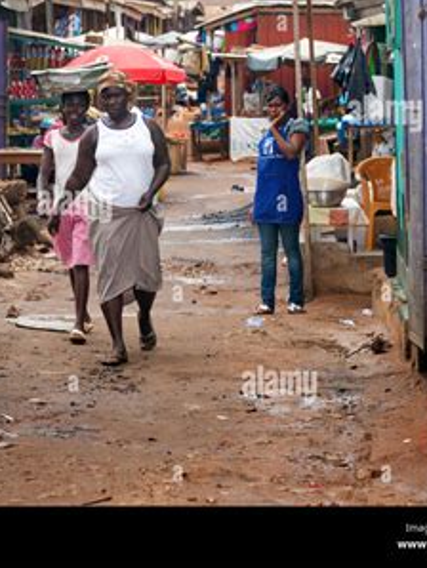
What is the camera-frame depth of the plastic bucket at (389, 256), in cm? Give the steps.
Opposite edges: (387, 234), (393, 277)
Real size across the line of sight ≈ 32.2 cm
Size in the image = sqrt((393 - 387)^2 + (277 - 234)^2) = 43 px
Focal length ≈ 1470 px
Depth = focal length * real size / size in the image = 1470 * 32.2 / 43 = 1100.8 cm
